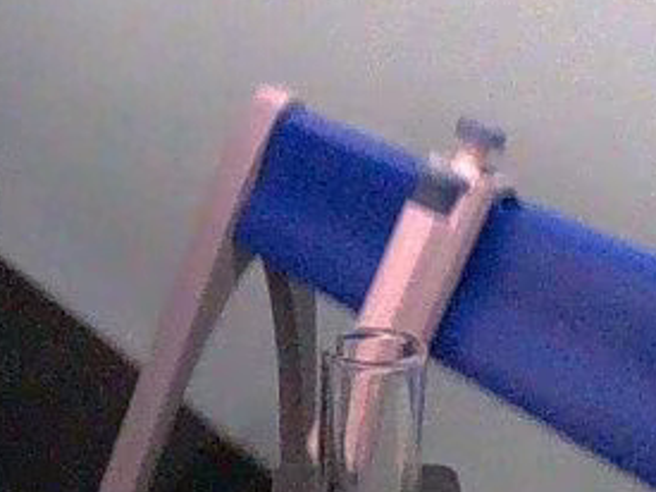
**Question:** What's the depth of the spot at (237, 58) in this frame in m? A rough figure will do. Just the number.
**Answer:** 0.61

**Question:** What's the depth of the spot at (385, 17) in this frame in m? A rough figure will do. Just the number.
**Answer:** 0.51

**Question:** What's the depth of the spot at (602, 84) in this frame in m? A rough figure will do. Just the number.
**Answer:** 0.43

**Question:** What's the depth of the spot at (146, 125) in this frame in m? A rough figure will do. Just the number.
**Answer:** 0.69

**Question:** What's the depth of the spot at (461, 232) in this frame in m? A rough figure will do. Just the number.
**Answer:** 0.34

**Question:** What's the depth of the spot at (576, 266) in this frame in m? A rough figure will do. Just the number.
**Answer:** 0.33

